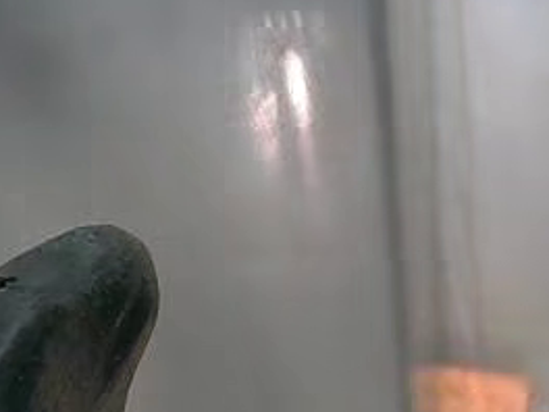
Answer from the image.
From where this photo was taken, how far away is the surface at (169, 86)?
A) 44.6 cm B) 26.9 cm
A) 44.6 cm
